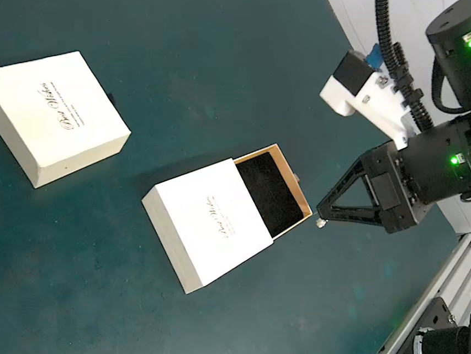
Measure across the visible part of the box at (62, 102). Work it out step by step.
Real size: about 8.2 cm
Opposite edges: (4, 140), (96, 81)
Apparent size = sqrt((96 - 4)^2 + (140 - 81)^2) = 109 px
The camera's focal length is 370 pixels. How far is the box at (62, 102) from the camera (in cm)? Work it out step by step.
Distance = focal length * real size / apparent size = 370 * 8.2 / 109 = 27.8 cm
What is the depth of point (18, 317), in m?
0.256
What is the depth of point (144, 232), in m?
0.330
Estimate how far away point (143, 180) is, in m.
0.345
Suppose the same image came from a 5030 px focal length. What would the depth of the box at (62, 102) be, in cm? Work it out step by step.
Distance = focal length * real size / apparent size = 5030 * 8.2 / 109 = 378.4 cm
